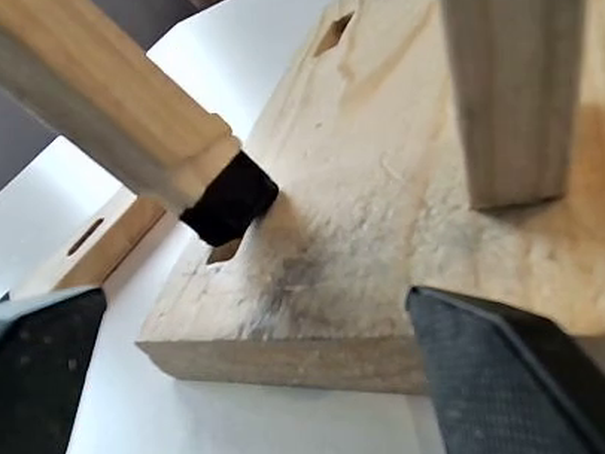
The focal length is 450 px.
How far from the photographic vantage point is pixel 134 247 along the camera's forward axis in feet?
0.840

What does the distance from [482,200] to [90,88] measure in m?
0.103

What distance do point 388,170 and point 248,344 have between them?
65 millimetres

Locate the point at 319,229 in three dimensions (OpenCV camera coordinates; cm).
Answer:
(0.5, 0.1, 13.5)

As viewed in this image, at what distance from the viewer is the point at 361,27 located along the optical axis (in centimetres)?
23.6

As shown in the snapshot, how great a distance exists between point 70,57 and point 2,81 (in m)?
0.022

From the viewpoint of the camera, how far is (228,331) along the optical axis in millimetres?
126

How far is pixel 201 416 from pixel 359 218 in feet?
0.255

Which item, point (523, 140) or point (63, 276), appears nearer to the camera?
point (523, 140)

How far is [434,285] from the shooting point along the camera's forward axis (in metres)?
0.100

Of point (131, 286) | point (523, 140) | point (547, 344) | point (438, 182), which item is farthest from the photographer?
point (131, 286)

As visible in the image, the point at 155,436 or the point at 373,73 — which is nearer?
the point at 155,436

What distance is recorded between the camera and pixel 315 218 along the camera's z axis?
0.140m

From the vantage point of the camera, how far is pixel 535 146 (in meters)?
0.099

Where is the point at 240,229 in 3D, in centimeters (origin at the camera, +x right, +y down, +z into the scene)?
(-2.2, 0.1, 16.0)

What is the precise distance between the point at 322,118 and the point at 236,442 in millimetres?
127

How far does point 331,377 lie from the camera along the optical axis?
11.5 centimetres

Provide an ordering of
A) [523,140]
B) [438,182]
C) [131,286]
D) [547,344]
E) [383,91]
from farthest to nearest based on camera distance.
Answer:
[131,286]
[383,91]
[438,182]
[523,140]
[547,344]

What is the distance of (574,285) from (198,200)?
102 millimetres

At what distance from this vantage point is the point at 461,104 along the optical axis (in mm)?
99

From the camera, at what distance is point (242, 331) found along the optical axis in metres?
0.122

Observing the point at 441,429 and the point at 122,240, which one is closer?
the point at 441,429

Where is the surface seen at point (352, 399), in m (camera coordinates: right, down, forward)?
(0.013, 0.044, 0.114)
